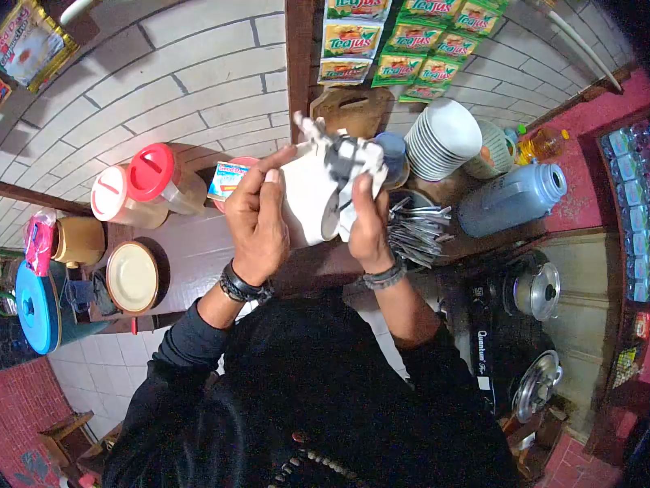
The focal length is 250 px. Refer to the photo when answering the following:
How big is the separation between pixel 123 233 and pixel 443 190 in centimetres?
99.8

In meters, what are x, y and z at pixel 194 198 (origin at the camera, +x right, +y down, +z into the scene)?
(-0.358, -0.131, 0.618)

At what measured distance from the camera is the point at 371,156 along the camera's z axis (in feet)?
0.809

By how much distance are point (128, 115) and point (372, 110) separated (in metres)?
0.488

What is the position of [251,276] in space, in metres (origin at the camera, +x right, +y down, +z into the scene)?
(-0.081, 0.036, 0.266)

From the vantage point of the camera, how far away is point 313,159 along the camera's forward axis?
276 mm

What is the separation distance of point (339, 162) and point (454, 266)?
67.1cm

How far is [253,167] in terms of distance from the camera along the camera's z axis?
0.799 ft

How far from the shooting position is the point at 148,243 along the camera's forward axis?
1.823 feet

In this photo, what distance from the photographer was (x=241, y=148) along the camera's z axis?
570 mm

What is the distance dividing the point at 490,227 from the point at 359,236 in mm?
593

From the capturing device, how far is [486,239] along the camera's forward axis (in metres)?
0.685

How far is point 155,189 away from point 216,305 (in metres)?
0.302

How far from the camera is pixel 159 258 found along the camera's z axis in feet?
1.848

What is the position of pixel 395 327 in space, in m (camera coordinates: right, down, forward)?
(0.109, 0.125, 0.354)

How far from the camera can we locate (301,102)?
40.5 centimetres

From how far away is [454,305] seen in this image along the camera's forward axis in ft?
2.585
